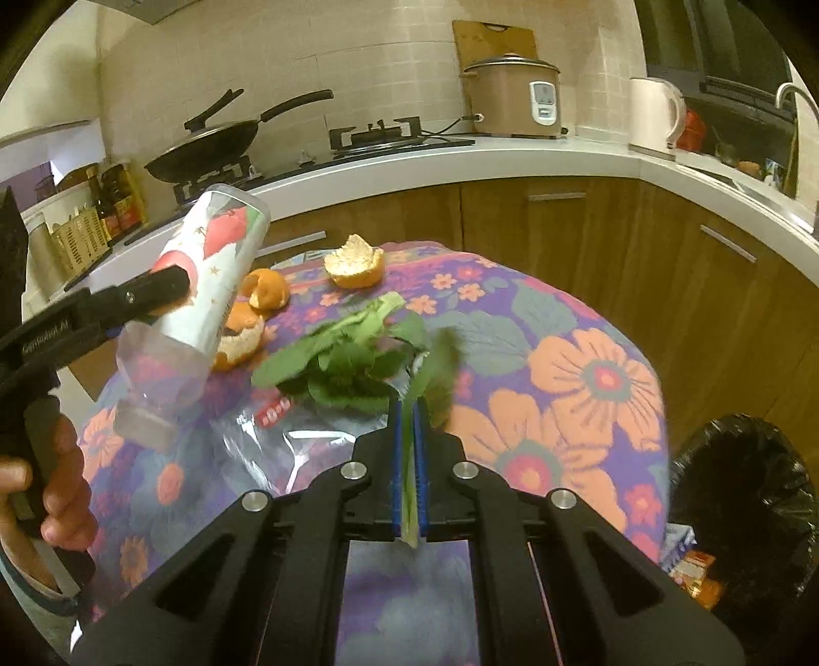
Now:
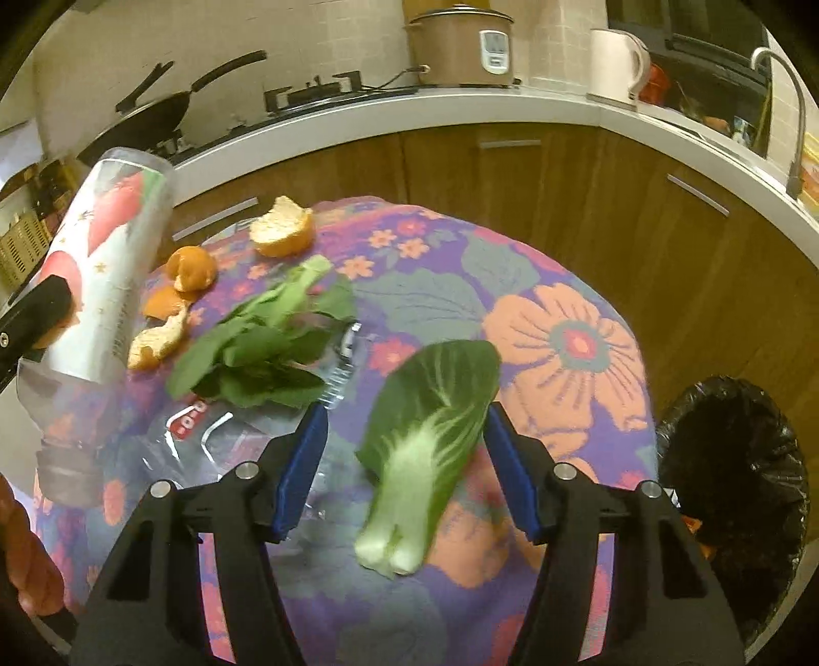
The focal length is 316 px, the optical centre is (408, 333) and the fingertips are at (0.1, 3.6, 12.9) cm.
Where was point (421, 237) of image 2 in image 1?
[478, 283]
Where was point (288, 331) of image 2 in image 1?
[372, 349]
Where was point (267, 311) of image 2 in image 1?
[353, 331]
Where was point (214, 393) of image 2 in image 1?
[302, 392]
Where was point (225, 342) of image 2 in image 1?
[320, 351]
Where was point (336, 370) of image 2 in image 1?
[407, 386]
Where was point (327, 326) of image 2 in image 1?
[403, 349]
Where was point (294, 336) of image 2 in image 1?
[378, 354]
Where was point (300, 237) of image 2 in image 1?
[372, 273]
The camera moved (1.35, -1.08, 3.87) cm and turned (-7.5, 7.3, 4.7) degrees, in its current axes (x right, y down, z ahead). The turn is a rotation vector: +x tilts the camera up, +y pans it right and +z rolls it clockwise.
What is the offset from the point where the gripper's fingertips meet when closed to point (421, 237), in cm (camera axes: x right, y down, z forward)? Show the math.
Match in image 1: (478, 283)
Lens distortion: too large to triangulate
Estimated depth ≈ 27.0 cm
Right of the camera ≈ 1.1 cm
Down from the camera ≈ -8.4 cm
Offset = (right, down, depth) - fingertips = (1.1, -8.4, 27.0) - (0.1, 3.6, 12.9) = (1.0, -12.0, 14.1) cm
Would the fingertips close on that exact spot? no
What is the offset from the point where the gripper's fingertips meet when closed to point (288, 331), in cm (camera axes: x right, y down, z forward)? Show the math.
Match in image 1: (372, 349)
Lens distortion: too large to triangulate
Estimated depth ≈ 16.3 cm
Right of the camera ≈ -6.5 cm
Down from the camera ≈ -0.1 cm
Offset = (right, down, depth) - fingertips = (-6.5, -0.1, 16.3) - (0.1, 3.6, 12.9) = (-6.6, -3.7, 3.4) cm
Would the fingertips close on that exact spot? no
